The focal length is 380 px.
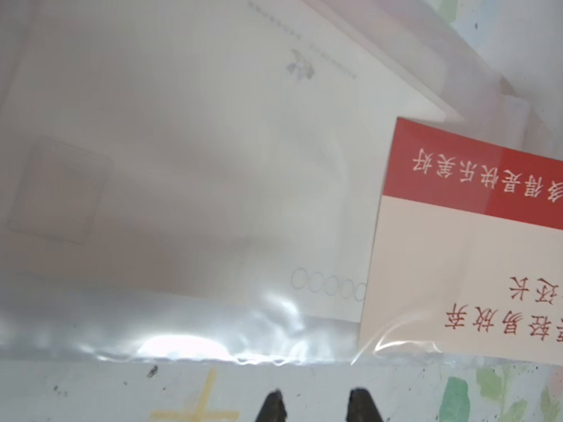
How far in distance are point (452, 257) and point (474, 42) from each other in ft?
0.363

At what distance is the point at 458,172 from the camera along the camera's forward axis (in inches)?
6.44

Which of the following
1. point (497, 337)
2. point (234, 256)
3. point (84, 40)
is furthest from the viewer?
point (497, 337)

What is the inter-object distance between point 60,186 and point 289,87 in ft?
0.236

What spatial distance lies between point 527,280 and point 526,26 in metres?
0.148

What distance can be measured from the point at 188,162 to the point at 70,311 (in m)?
0.050

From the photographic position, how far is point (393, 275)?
16.2 cm

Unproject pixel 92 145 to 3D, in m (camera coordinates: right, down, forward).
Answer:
(-0.049, -0.016, 0.106)

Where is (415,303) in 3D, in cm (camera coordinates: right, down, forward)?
(6.1, 3.9, 16.8)

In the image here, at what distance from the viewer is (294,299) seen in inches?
5.51

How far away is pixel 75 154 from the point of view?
0.105 meters

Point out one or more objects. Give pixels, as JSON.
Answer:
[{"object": "clear sleeve page", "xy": [144, 119]}]

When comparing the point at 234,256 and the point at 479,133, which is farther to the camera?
the point at 479,133

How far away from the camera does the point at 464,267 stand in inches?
6.78

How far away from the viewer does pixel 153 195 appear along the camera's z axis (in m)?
0.114

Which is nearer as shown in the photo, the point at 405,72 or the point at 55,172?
the point at 55,172

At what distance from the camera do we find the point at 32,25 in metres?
0.097

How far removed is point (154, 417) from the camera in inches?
5.21
